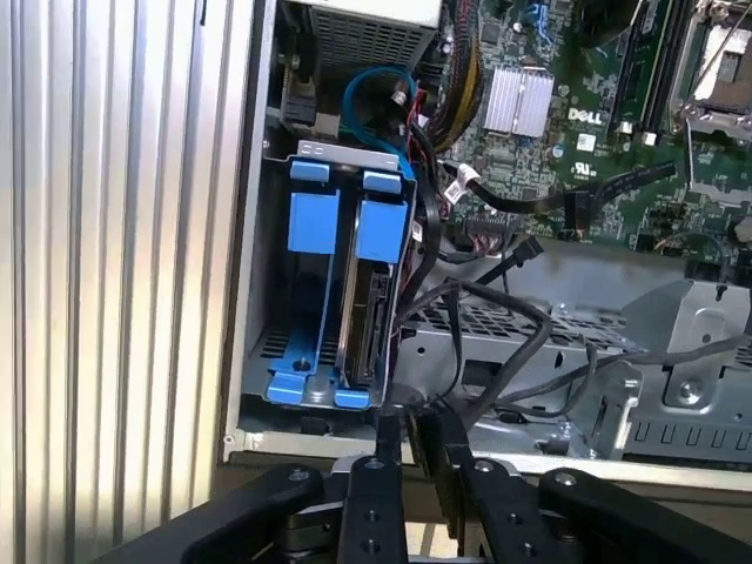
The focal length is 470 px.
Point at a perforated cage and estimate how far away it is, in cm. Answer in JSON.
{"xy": [356, 41], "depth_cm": 21.4}
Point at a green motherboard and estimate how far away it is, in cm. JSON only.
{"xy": [581, 147], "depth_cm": 34.4}
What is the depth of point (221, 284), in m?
0.364
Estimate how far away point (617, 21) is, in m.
0.267
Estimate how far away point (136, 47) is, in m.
0.324
